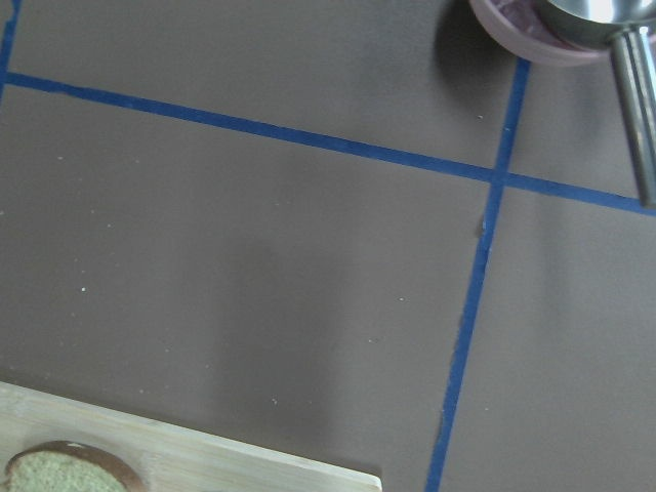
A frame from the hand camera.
What's the range from the camera to point (524,454)?
About 346 mm.

How far from the camera would you say point (616,249) is?
It's 343 mm away.

If I'm looking through this camera, how far away is point (34,452)?
343 mm or so.

Depth reading at point (90,139)?
About 375 mm.

Point (478,84) — depth?
353 mm, roughly.

camera to point (214,353) distance pls
Point (214,353) sits about 365 mm away.

